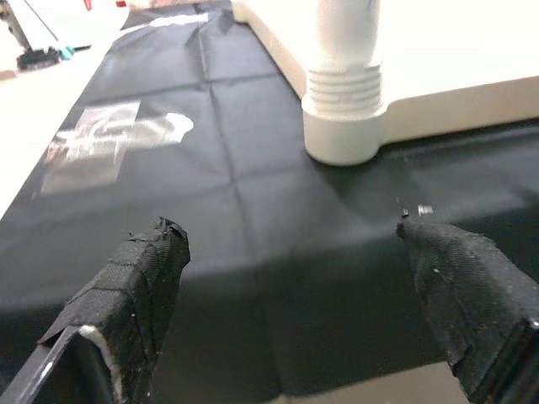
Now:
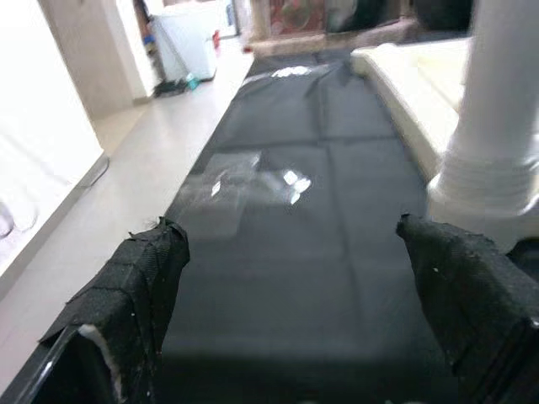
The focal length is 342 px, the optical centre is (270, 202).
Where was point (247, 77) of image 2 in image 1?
[121, 31]
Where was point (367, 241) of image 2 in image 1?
[252, 166]
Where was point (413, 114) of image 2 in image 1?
[289, 48]
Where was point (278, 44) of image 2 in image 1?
out of view
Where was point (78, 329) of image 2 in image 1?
on the gripper
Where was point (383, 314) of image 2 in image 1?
[269, 225]
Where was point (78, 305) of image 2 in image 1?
on the gripper
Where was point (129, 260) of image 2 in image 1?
on the gripper
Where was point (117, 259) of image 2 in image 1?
on the gripper
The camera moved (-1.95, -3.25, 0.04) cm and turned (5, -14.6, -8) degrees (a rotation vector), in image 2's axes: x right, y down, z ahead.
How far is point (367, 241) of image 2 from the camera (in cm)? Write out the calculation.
Same point in image 1: (252, 166)
Lens distortion: small
Corrected for the turn = (252, 166) rotated by (-5, 14.6, 8) degrees = (343, 200)
Shift in y = 200 − 241 = -41 px
Pixels from centre = 200 − 202 = -2 px
Depth = (focal length × move down − pixels from centre × move ahead) / shift = (342 × (-3.25) − (-2) × 0.04) / (-41) = (-1111.5 − (-0.08)) / (-41) = -1111.42 / (-41) = 27.1 cm
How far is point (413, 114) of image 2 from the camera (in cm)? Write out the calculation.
Same point in image 1: (289, 48)
Lens distortion: small
Corrected for the turn = (289, 48) rotated by (-5, 14.6, 8) degrees = (397, 86)
Shift in y = 86 − 114 = -28 px
Pixels from centre = 86 − 202 = -116 px
Depth = (focal length × move down − pixels from centre × move ahead) / shift = (342 × (-3.25) − (-116) × 0.04) / (-28) = (-1111.5 − (-4.64)) / (-28) = -1106.86 / (-28) = 39.5 cm
